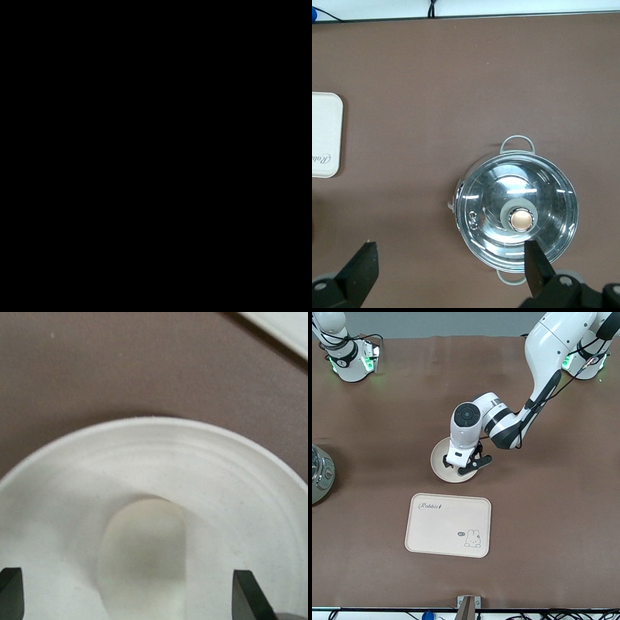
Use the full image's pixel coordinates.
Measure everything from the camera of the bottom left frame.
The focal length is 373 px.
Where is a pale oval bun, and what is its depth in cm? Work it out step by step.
Location: (143, 568)
Edge pixels: (97, 569), (186, 569)
Span in the image = 186 - 97 = 89 px
True span ≈ 4.7 cm
Depth = focal length * true span / span in the image = 373 * 4.7 / 89 = 19.7 cm
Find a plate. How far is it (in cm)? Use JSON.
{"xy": [33, 506], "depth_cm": 18.0}
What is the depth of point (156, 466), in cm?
18.3
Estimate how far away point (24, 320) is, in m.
0.177
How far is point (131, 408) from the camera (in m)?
0.187
